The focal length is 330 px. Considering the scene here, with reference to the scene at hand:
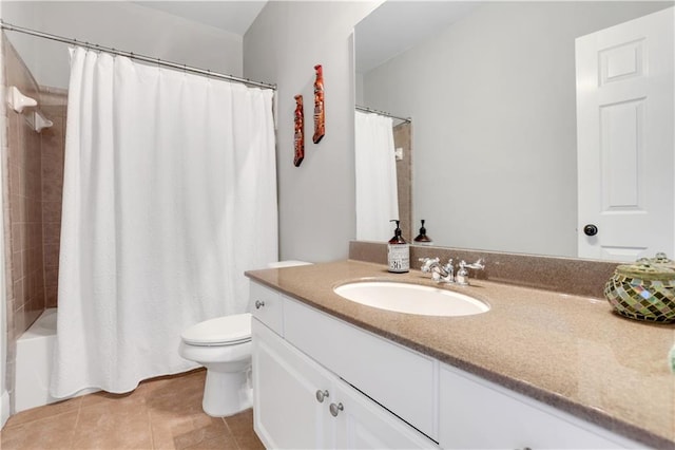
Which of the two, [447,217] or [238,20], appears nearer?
[447,217]

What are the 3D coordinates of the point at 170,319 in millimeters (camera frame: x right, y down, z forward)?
(-1040, 587, 2025)

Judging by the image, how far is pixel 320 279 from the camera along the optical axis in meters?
1.18

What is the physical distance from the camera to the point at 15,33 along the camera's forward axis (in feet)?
5.98

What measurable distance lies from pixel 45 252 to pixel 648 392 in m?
3.14

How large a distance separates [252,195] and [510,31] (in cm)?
176

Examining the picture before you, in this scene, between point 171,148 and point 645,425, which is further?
point 171,148

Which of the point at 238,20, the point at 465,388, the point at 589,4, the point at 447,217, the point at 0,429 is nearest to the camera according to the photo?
the point at 465,388

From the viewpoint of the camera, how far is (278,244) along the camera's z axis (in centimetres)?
244

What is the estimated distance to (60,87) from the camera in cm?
234

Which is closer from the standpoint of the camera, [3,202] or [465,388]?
[465,388]

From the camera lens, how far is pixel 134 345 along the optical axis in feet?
6.23

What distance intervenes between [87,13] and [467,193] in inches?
118

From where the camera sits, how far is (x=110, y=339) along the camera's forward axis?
183 cm

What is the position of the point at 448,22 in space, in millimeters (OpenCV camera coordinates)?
(401, -728, 1173)

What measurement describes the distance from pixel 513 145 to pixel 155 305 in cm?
206

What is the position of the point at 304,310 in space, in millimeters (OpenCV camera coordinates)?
(-100, 254, 976)

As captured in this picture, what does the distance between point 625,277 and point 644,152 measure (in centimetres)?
30

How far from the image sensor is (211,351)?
1565mm

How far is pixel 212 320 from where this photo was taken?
72.8 inches

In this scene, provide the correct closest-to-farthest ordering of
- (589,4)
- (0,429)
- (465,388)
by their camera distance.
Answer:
(465,388) < (589,4) < (0,429)

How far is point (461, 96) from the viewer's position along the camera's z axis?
3.72 ft

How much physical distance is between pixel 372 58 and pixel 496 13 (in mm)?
574
